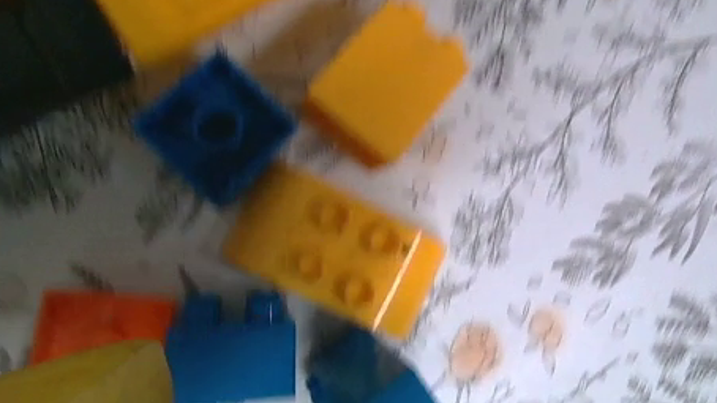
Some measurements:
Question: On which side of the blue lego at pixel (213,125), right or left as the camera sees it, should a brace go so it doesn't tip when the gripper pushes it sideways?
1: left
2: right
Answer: 1: left

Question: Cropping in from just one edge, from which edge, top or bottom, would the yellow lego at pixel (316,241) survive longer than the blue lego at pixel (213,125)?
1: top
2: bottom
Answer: 1: top

